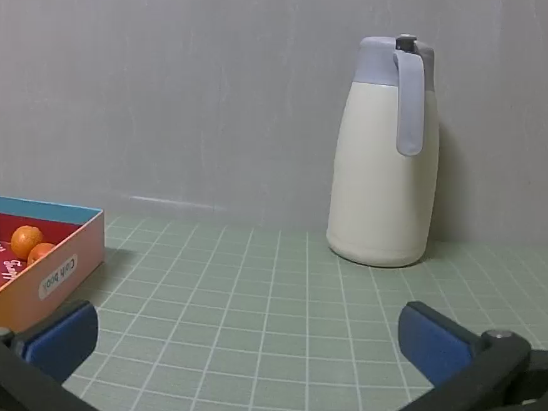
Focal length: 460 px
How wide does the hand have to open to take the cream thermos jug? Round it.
roughly 12 cm
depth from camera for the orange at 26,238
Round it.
roughly 44 cm
